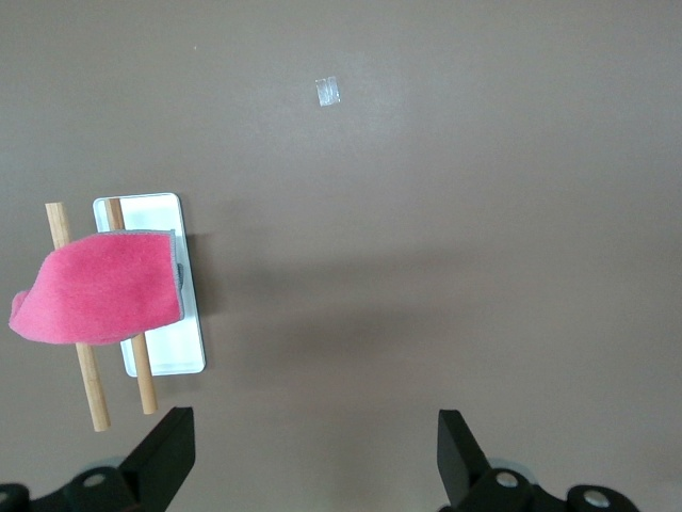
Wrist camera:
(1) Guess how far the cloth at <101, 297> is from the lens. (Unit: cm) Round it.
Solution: Roughly 37 cm
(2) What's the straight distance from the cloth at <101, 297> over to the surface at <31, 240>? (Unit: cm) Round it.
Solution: Roughly 26 cm
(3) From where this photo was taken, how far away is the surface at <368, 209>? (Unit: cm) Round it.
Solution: Roughly 52 cm
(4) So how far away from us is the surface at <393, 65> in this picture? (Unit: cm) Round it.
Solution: Roughly 49 cm
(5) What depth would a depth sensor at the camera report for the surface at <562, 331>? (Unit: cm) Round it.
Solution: Roughly 56 cm
